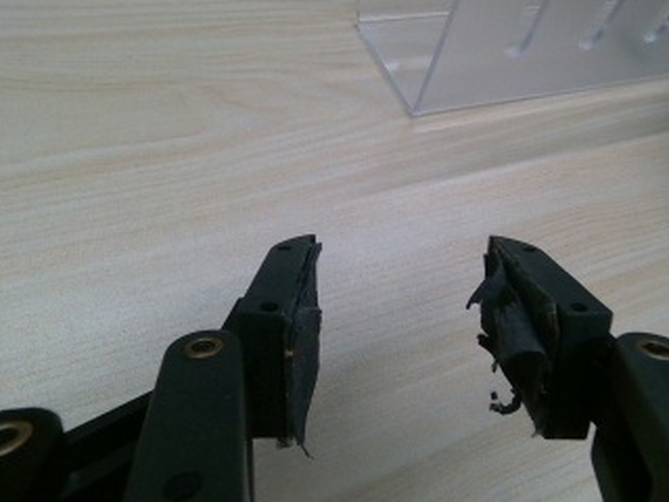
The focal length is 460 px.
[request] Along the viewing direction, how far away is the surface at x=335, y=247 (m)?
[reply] 0.152 meters
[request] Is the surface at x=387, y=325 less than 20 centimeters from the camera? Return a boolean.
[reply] true
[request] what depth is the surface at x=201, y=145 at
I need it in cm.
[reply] 16.6 centimeters
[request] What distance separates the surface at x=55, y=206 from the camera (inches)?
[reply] 5.7 inches
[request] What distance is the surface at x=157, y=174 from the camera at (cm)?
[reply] 15.7 centimeters
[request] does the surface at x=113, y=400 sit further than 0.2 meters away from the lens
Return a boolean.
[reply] false
